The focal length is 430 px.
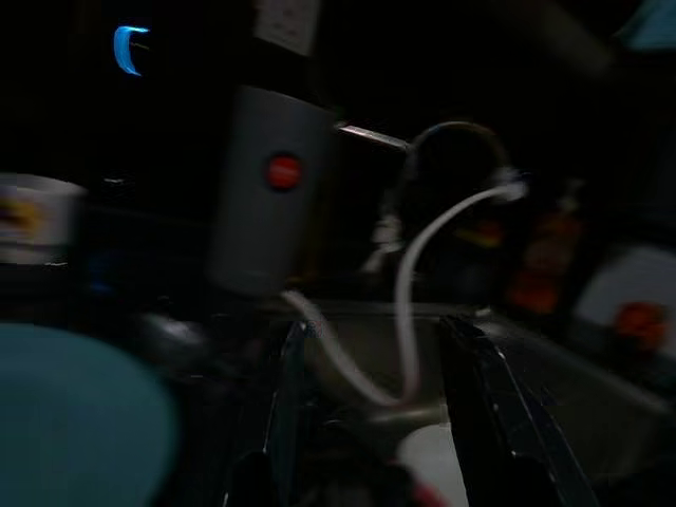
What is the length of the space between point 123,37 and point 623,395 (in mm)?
846

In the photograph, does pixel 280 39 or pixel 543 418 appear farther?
pixel 280 39

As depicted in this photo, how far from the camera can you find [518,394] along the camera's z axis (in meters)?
0.076

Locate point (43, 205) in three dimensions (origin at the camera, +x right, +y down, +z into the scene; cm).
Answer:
(-29.5, -4.7, 42.8)

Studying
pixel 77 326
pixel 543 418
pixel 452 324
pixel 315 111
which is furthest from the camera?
pixel 315 111

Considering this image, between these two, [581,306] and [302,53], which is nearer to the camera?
[302,53]

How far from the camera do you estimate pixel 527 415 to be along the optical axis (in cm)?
7.2

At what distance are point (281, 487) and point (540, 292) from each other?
34.16 inches

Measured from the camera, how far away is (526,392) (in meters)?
0.080

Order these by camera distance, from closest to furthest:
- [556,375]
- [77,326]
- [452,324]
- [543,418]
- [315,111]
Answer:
[543,418], [452,324], [77,326], [315,111], [556,375]

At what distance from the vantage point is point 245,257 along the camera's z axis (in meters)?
0.514

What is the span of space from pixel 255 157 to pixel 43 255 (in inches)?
9.36

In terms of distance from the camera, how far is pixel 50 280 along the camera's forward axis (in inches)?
16.17

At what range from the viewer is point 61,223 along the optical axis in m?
0.443

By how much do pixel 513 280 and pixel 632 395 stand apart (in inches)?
11.21

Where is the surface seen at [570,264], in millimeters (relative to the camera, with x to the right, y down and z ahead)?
(452, 23, 840)

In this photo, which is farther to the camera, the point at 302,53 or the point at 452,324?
the point at 302,53

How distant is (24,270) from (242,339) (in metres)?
0.221

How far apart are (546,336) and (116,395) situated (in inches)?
28.69

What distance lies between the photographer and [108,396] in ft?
0.857

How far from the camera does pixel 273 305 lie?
564 mm

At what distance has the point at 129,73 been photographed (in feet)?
1.682

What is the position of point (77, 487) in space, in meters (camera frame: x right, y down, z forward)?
(-0.122, 0.109, 0.200)
